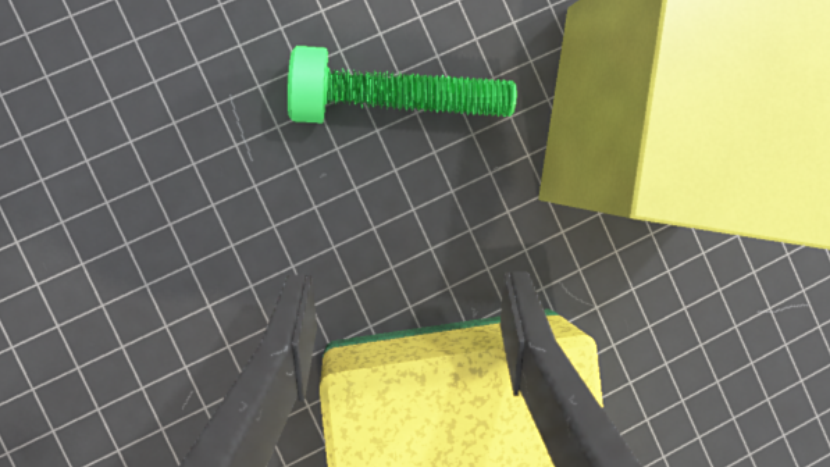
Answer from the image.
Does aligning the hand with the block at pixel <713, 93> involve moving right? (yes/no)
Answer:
yes
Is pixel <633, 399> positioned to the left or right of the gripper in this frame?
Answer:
right
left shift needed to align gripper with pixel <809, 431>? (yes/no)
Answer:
no
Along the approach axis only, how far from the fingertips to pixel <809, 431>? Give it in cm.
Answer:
approx. 1.1cm
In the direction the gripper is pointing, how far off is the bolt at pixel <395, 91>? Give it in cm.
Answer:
approx. 3.6cm
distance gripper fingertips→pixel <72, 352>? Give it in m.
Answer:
approx. 0.090m
